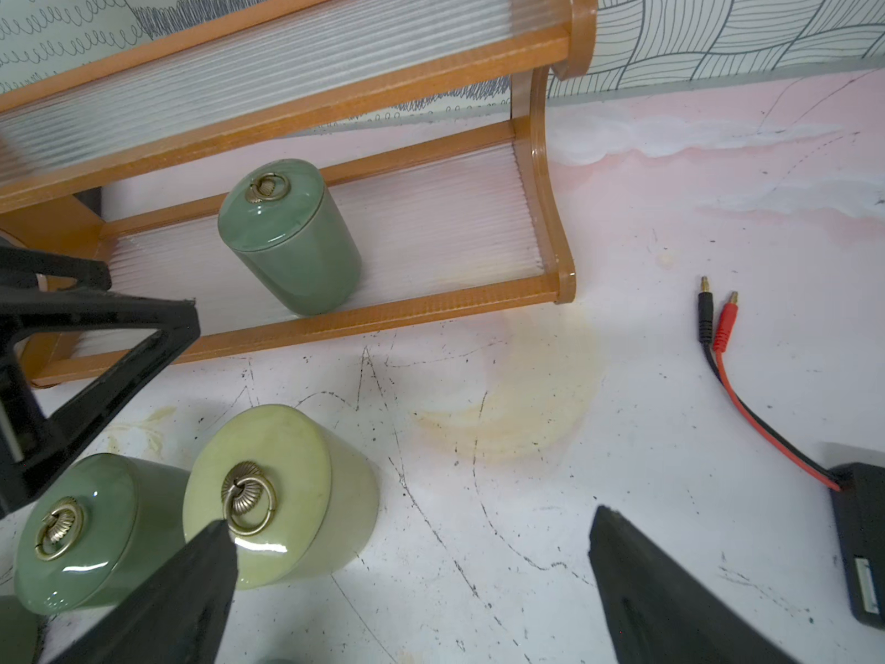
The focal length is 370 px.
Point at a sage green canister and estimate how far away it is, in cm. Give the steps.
Location: (280, 222)
Endpoints: (255, 275), (334, 202)
Size in pixels = √((334 - 255)² + (275 - 202)²) = 108 px
True size ≈ 7.4 cm
Depth = focal length × true size / size in pixels = 370 × 7.4 / 108 = 25.4 cm
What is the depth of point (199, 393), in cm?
32.6
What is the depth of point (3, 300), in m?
0.106
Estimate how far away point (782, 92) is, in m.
0.325
